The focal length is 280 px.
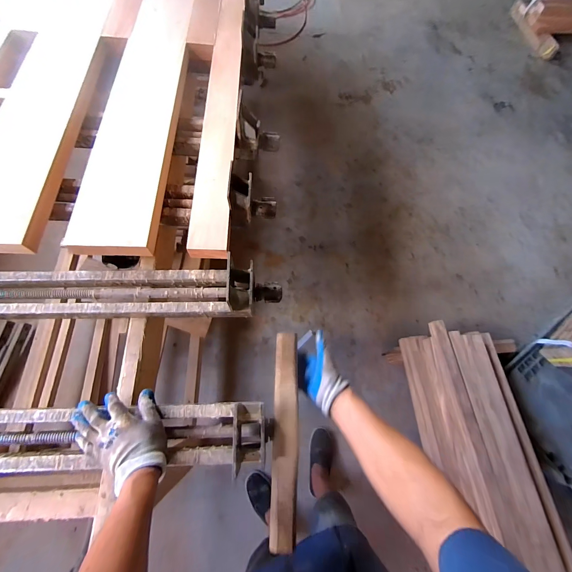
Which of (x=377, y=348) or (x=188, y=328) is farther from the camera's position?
(x=377, y=348)

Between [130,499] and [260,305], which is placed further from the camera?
[260,305]

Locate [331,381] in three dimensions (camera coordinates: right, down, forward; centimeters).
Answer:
(9.0, 19.2, 55.8)

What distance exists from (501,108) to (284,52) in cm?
160.3

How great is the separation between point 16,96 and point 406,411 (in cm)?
175.9

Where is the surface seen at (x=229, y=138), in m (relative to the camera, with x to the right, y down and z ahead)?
(-0.154, -0.403, 0.762)

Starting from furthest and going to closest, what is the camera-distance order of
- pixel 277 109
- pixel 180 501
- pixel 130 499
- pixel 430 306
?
pixel 277 109 > pixel 430 306 > pixel 180 501 > pixel 130 499

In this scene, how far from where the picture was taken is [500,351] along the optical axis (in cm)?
132.1

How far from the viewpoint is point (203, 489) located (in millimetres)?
1195

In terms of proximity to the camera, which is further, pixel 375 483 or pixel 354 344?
pixel 354 344

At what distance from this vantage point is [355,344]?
1.395 metres

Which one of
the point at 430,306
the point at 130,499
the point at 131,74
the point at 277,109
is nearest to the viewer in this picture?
the point at 130,499

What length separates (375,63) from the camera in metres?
2.079

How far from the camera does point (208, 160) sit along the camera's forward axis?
733 mm

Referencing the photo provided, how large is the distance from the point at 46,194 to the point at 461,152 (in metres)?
2.080

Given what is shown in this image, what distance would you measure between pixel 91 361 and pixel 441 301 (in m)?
1.686

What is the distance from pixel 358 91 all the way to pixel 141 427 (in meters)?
2.350

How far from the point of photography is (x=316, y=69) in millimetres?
2082

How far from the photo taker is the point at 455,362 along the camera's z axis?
105.2cm

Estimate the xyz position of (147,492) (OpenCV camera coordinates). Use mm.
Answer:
(-213, 318, 428)

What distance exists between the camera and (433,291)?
150.3 centimetres

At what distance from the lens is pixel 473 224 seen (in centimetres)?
157.4

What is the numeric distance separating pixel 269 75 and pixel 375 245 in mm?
1557
